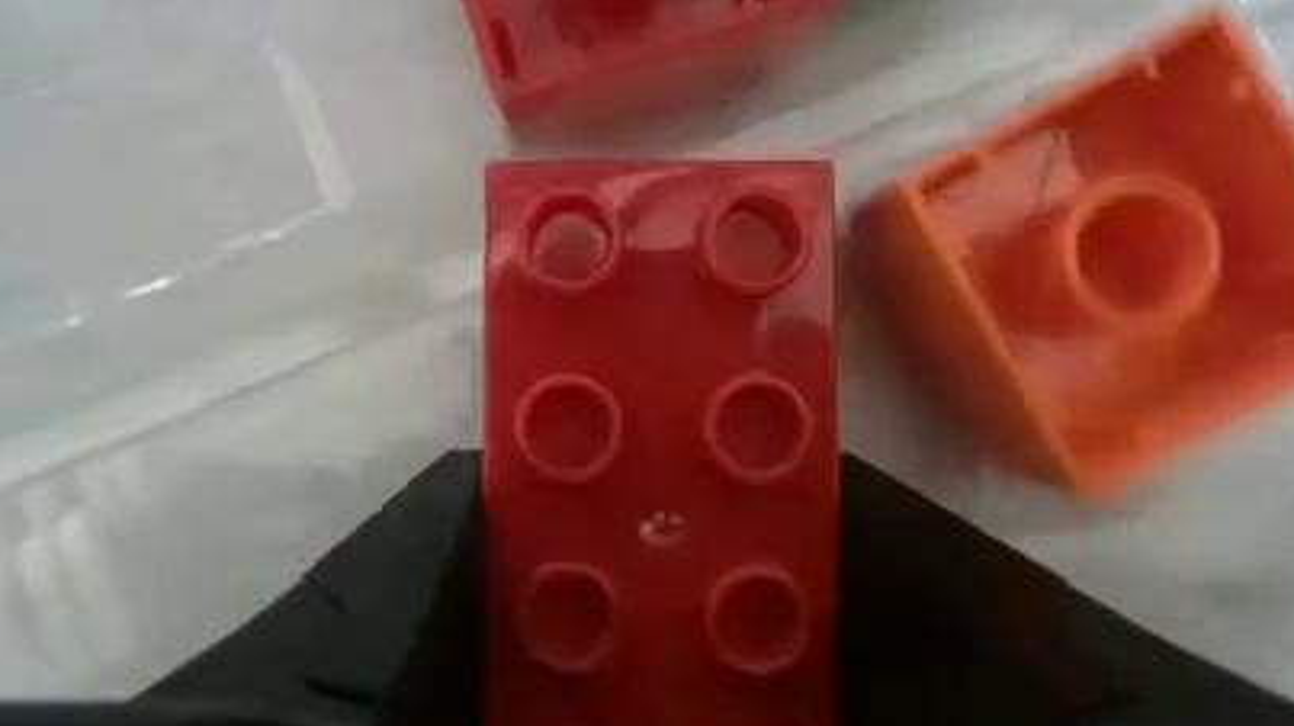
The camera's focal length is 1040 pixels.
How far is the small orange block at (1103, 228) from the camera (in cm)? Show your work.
Real span ≈ 3.1 cm
Edge pixels: (1037, 108), (1215, 427)
Apparent span = sqrt((1215 - 1037)^2 + (427 - 108)^2) = 365 px
Distance = focal length * real span / apparent span = 1040 * 3.1 / 365 = 8.8 cm
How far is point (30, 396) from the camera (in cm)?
11.9
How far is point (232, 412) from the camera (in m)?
0.118
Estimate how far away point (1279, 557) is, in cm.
10.8
